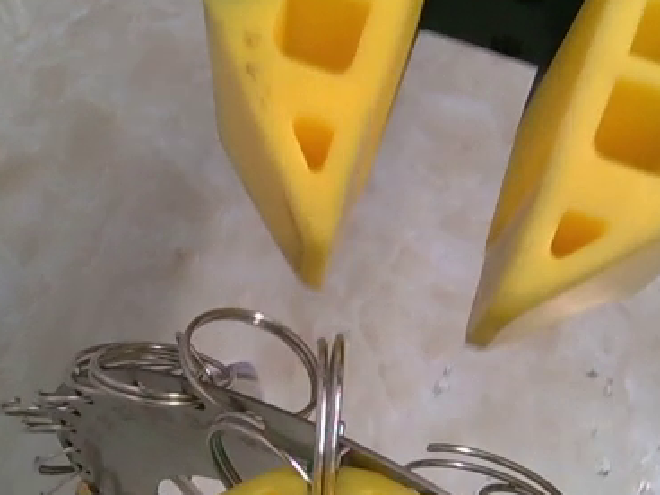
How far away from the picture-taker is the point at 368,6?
0.286ft

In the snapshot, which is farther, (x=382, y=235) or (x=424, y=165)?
(x=424, y=165)

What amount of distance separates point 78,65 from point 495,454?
36.4 centimetres

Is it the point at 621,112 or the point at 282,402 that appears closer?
the point at 621,112

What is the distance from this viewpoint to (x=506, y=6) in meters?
0.138

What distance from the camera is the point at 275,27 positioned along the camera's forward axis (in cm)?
8.7

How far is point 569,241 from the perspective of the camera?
8.6 centimetres

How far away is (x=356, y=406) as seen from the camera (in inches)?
13.01

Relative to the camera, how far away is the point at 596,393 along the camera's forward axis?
0.329 metres

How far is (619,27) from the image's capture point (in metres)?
0.085

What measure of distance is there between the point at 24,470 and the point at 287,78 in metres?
0.293

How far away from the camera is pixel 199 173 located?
416mm

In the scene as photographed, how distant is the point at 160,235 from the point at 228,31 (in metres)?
0.315

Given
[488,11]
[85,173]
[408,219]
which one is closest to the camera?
[488,11]

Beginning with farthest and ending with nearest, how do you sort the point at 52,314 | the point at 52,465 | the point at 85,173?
the point at 85,173 > the point at 52,314 > the point at 52,465

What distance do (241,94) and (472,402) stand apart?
270 millimetres

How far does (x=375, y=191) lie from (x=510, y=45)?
258mm

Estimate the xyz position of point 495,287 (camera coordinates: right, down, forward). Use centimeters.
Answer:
(2.0, 0.5, 8.7)

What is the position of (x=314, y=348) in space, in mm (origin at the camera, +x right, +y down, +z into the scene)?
(-8, 50, 348)

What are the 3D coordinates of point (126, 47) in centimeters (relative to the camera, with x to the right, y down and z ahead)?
(-14.0, -13.8, 48.4)

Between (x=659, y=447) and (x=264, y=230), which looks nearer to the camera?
(x=659, y=447)

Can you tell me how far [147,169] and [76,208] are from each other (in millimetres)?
47

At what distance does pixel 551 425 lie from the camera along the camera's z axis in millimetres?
321
